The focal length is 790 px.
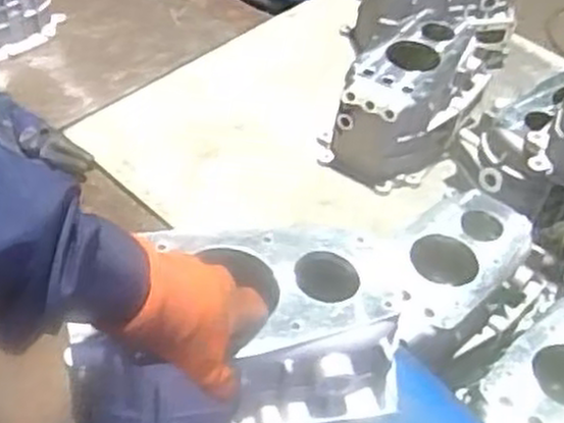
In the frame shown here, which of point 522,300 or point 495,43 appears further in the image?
point 495,43

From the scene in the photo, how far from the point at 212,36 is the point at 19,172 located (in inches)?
45.46

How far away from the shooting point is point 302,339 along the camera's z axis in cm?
58.2

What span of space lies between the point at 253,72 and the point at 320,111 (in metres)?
0.169

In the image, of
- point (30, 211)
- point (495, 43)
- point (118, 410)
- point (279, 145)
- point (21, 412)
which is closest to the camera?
point (30, 211)

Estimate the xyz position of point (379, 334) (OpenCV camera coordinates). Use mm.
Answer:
(71, 93, 599)

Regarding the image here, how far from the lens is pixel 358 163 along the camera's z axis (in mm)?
1275

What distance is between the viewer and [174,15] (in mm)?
1557

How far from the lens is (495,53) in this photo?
1.495 m

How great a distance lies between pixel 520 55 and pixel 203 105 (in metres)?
0.596

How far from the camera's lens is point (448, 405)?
739 millimetres

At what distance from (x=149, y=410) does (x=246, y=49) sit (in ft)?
3.436

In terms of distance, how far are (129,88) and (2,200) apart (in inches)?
41.00

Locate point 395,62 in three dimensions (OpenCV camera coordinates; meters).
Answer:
(0.162, -0.219, 1.217)

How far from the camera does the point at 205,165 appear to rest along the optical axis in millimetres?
1324

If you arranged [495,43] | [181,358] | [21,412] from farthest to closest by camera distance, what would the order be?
[495,43], [21,412], [181,358]

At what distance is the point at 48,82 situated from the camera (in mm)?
1392

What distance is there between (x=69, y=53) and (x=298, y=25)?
45.2 centimetres

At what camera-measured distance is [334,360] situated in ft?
1.921

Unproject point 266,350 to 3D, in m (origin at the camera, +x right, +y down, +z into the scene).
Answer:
(-0.012, 0.101, 0.572)

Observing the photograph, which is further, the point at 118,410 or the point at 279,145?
the point at 279,145

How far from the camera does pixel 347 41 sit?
153.3 centimetres

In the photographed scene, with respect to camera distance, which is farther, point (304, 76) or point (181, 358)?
point (304, 76)
